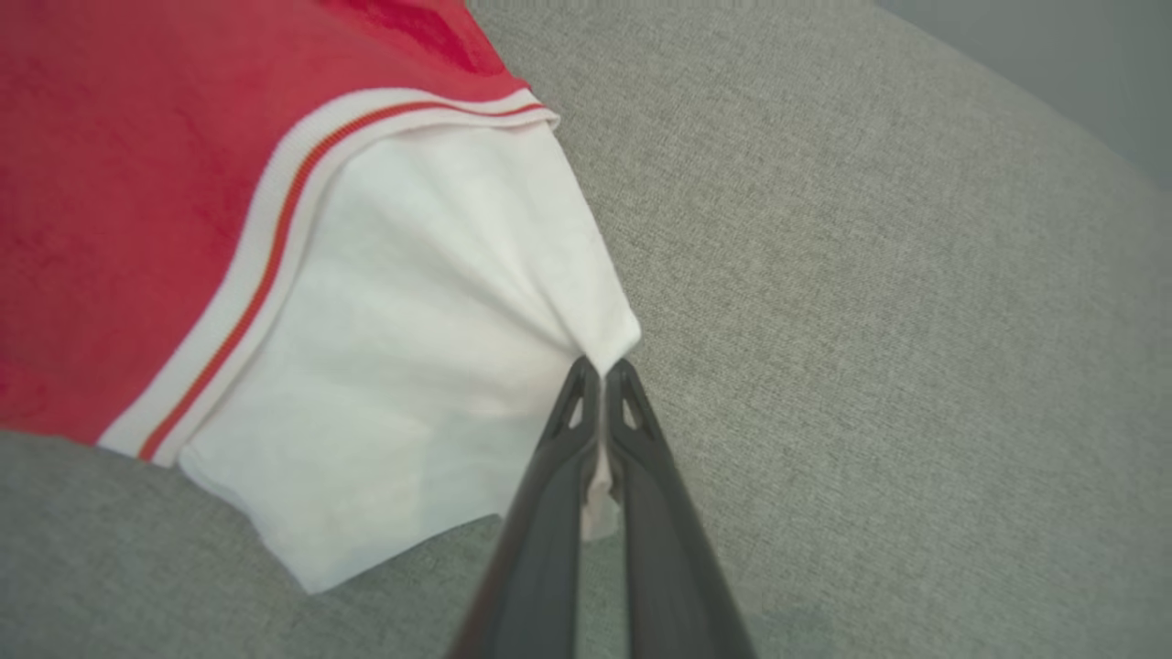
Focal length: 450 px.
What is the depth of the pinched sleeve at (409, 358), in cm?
12.3
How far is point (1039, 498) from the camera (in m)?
0.150
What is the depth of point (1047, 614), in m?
0.142
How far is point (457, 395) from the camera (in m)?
0.118
